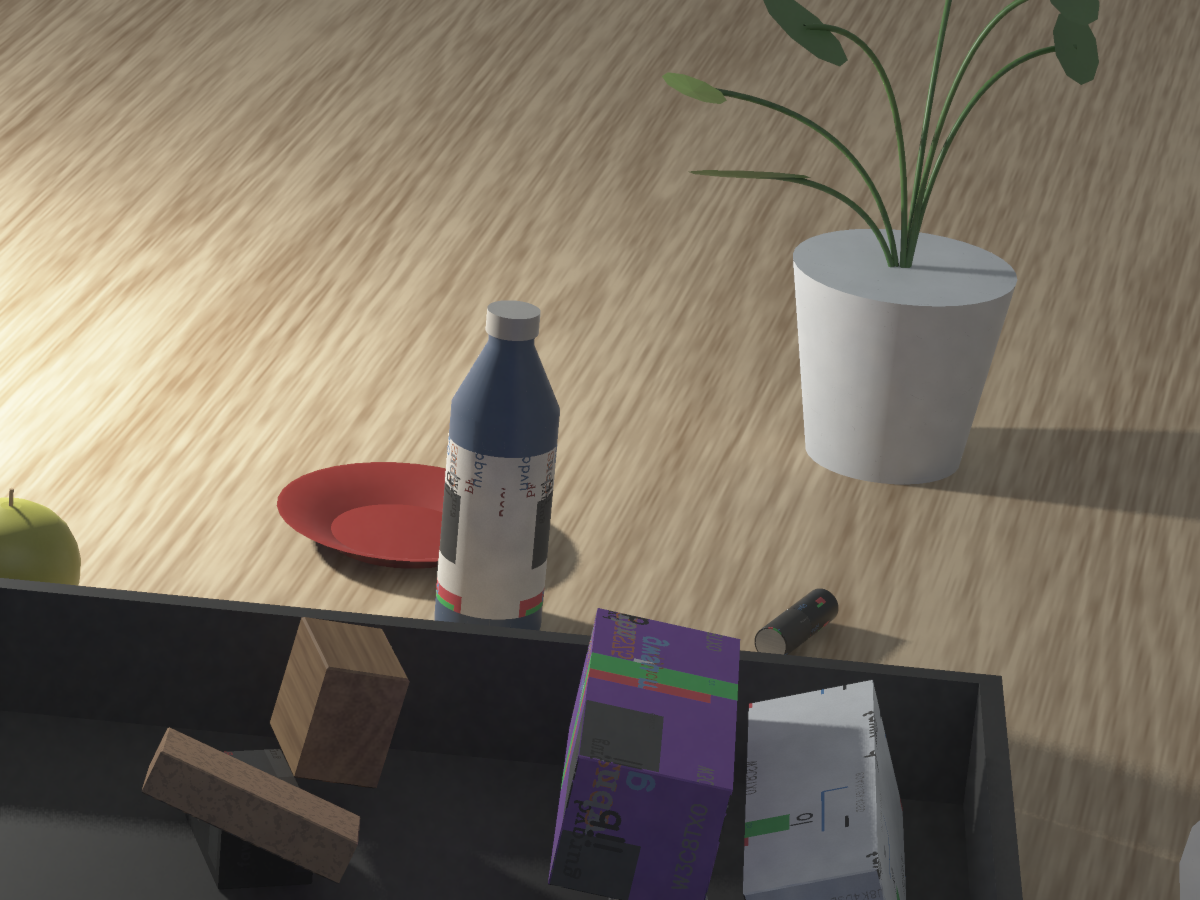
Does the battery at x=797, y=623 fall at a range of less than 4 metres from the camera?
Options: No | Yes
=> Yes
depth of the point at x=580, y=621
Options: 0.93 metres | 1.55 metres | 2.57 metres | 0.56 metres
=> 2.57 metres
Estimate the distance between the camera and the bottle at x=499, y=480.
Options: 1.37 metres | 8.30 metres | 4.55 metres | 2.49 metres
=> 2.49 metres
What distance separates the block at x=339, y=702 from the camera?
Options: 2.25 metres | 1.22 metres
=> 2.25 metres
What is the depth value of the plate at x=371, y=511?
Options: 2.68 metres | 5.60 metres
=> 2.68 metres
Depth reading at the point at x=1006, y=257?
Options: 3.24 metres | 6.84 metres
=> 3.24 metres
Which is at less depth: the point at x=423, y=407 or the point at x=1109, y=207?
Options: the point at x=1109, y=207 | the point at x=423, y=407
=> the point at x=423, y=407
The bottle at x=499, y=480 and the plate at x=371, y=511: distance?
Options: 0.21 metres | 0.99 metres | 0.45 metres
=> 0.21 metres
